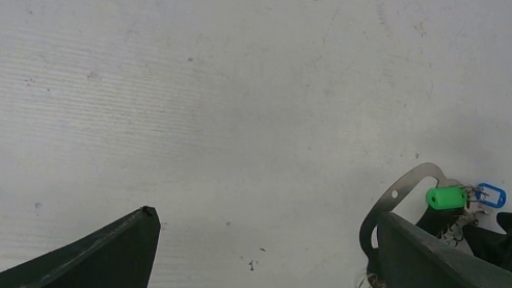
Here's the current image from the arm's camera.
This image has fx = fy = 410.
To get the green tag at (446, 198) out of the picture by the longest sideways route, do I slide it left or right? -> left
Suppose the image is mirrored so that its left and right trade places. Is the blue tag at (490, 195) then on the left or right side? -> left
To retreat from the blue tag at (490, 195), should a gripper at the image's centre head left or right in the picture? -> left
